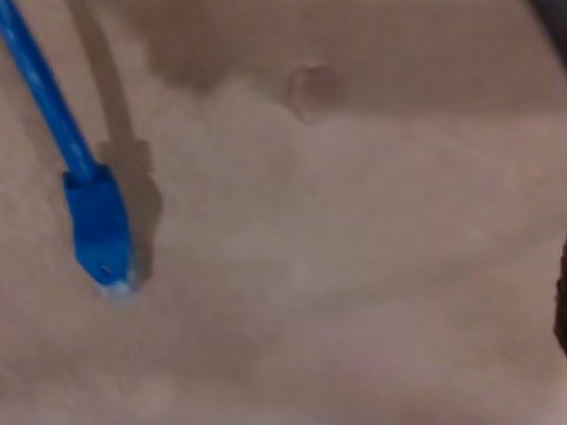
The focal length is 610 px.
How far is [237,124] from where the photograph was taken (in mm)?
155

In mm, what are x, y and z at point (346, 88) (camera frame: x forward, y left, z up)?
(154, -16, 31)

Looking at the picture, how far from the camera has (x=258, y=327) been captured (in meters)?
0.177

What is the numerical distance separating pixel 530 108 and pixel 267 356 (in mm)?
100

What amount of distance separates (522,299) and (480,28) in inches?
3.16

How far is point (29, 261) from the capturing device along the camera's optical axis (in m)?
0.163

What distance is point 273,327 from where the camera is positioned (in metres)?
0.178

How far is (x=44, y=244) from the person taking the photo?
0.531 feet

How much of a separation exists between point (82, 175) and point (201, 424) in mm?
89

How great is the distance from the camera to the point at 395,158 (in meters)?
0.161

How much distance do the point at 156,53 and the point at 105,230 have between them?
0.044 m

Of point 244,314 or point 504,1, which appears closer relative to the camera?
point 504,1

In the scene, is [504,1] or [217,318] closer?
[504,1]

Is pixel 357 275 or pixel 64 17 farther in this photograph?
pixel 357 275

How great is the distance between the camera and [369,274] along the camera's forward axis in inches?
6.85

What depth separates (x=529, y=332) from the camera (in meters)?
0.186

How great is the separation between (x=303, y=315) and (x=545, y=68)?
0.092 m

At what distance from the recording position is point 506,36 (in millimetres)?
151

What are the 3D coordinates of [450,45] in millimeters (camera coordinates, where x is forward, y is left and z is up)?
(152, -41, 42)

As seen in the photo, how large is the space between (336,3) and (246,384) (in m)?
0.111

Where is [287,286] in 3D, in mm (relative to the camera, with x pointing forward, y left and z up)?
(173, -1, -21)
